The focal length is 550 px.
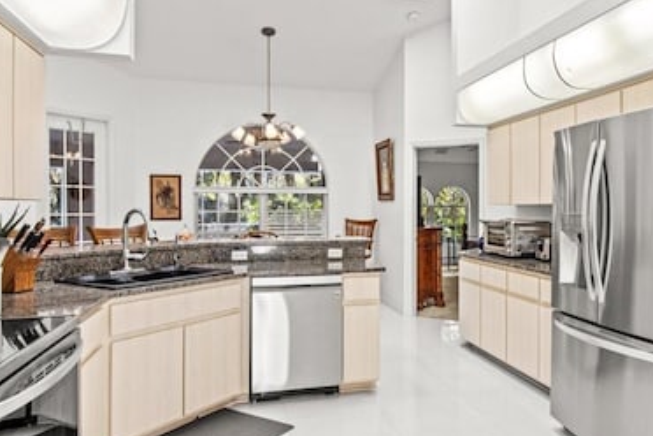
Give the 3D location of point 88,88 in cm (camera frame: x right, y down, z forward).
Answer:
(-270, -149, 667)

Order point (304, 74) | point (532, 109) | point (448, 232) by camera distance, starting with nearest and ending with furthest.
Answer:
point (532, 109) → point (304, 74) → point (448, 232)

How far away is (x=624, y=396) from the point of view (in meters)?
2.41

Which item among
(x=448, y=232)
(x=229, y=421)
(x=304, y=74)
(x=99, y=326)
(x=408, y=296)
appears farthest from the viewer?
(x=448, y=232)

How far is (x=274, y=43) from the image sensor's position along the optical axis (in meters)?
6.55

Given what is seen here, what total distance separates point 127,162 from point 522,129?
513cm

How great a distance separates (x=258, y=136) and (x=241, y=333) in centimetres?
304

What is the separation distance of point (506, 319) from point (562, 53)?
1.93 metres

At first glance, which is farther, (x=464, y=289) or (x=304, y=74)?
(x=304, y=74)

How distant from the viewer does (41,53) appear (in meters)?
2.79

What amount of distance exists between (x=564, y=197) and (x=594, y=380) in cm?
95

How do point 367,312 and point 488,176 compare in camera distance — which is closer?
point 367,312

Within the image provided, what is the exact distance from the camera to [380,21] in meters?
5.96

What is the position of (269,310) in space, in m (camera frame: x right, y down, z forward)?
(-0.34, 0.57, 3.47)

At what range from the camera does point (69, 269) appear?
10.4ft

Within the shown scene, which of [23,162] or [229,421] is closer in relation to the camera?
[23,162]

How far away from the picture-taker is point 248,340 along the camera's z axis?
11.4ft

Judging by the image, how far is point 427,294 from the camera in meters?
6.78

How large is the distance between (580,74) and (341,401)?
2542 millimetres

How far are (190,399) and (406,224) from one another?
3831 millimetres

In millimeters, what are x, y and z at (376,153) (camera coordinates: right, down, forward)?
(731, -906, 7777)

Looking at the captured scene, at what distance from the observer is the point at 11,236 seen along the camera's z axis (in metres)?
2.59

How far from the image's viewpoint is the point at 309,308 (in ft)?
11.6
